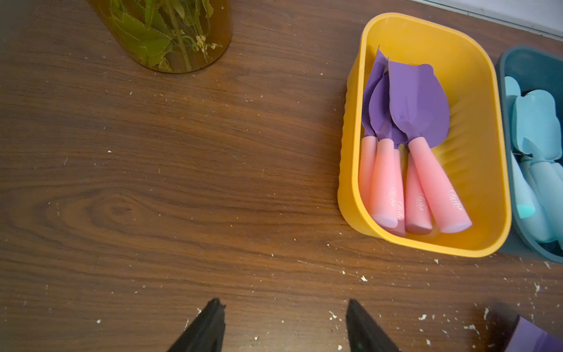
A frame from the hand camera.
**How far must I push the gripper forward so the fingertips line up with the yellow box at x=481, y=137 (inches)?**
approximately 6.5 inches

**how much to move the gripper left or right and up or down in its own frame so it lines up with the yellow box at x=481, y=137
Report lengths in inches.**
9.2 inches to the right, then 1.2 inches up

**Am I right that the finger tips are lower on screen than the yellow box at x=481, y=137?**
yes

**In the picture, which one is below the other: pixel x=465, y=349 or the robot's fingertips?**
pixel x=465, y=349

